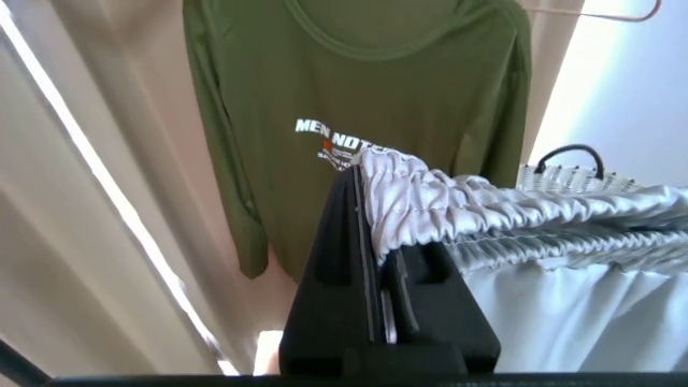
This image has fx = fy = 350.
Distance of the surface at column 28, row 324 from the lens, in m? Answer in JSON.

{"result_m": 0.562}

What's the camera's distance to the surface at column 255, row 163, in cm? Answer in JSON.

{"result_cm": 54.5}

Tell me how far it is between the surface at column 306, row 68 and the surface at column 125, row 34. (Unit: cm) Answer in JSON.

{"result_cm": 26.2}

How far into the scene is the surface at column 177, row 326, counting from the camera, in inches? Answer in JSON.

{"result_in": 29.3}

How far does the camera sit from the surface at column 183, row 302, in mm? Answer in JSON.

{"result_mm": 708}

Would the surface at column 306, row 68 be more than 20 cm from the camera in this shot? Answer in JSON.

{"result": true}

